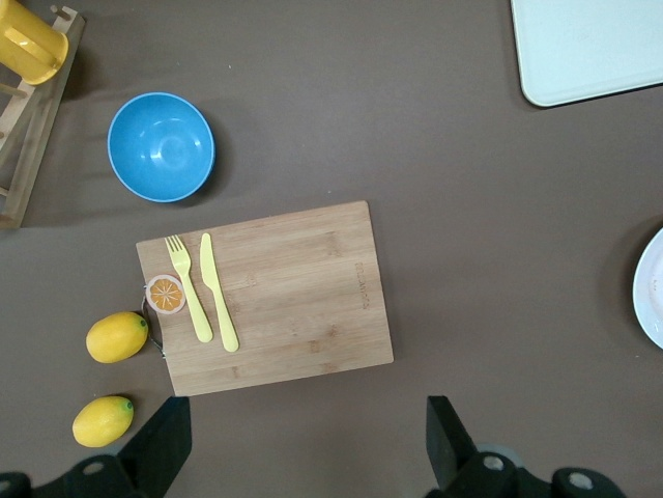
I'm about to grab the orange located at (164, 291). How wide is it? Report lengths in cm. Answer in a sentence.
The span of the orange located at (164, 291) from edge to edge is 5.4 centimetres.

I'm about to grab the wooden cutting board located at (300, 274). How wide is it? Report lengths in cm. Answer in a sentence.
The span of the wooden cutting board located at (300, 274) from edge to edge is 32.4 centimetres.

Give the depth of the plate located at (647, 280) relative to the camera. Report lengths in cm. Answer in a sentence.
Looking through the camera, the plate located at (647, 280) is about 56.3 centimetres away.

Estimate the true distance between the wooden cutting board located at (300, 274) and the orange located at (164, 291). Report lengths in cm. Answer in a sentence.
A straight line from the wooden cutting board located at (300, 274) to the orange located at (164, 291) would be 19.6 centimetres long.

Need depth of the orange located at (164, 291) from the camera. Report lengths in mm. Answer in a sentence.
The orange located at (164, 291) is at a depth of 569 millimetres.

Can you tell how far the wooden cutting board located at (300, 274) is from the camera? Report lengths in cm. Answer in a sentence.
The wooden cutting board located at (300, 274) sits 57.0 centimetres from the camera.

